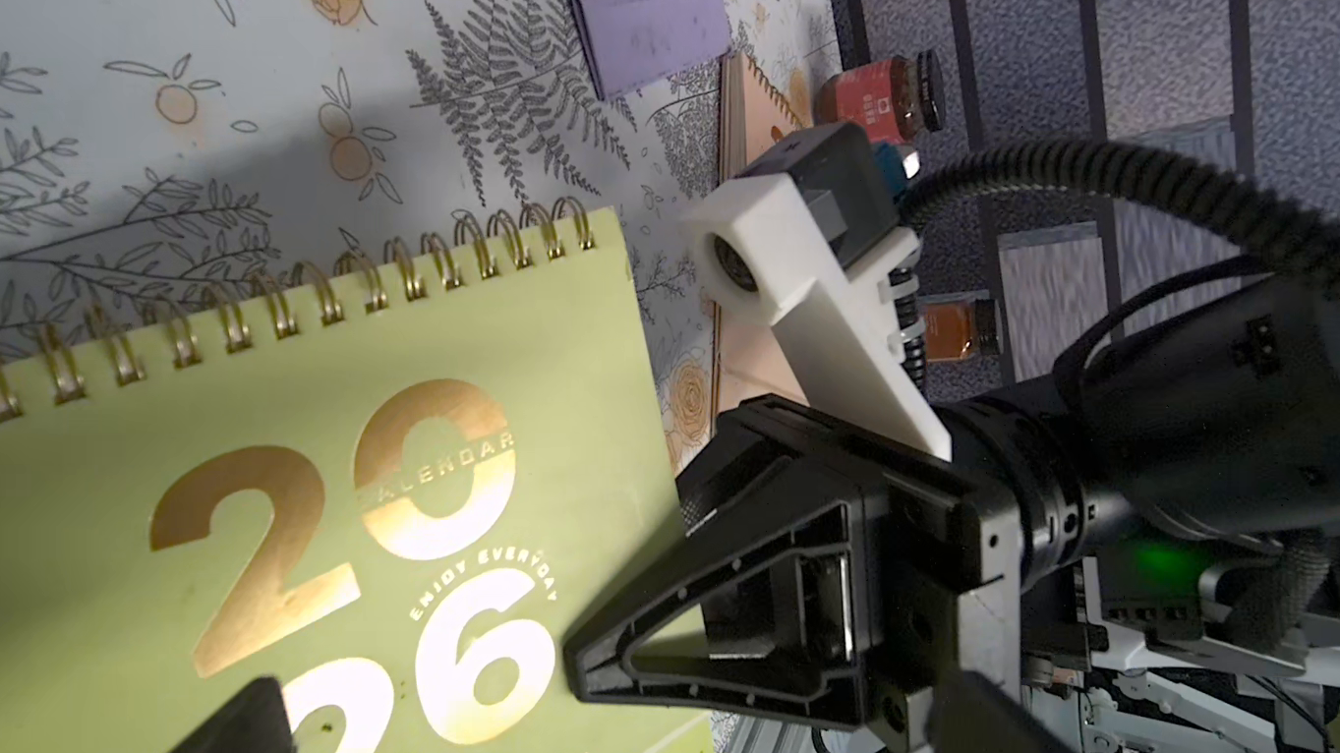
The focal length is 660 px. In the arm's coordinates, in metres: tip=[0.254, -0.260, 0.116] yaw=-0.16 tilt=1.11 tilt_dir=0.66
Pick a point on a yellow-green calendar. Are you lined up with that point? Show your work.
Yellow-green calendar: at (332, 485)
Where the gripper would land if lowered straight down: (354, 650)
Offset right in the picture ≈ -0.010 m
Offset up in the picture ≈ 0.030 m
Picture right, in the arm's axes = (cos(yaw), sin(yaw)) = (cos(-0.16), sin(-0.16)) = (0.987, -0.159)
Picture up, in the arm's axes = (-sin(yaw), cos(yaw)) = (0.159, 0.987)
Move = offset right × picture right + offset up × picture up = -0.010 × (0.987, -0.159) + 0.030 × (0.159, 0.987) = (-0.005, 0.031) m
New position = tip + move = (0.254, -0.260) + (-0.005, 0.031) = (0.249, -0.229) m
Length of the move = √((-0.005)² + 0.031²) = 0.031 m
Lined up (within 0.02 m)? 0.031 ≥ 0.02, so no
